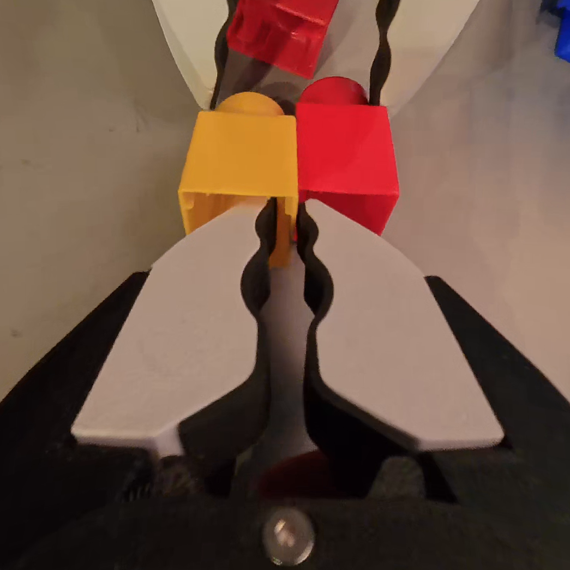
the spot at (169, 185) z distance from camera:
16.0cm
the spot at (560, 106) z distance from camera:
19.7cm
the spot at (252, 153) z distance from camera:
12.5cm
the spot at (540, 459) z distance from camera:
6.6cm
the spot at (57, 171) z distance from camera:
15.4cm
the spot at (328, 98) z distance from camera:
14.4cm
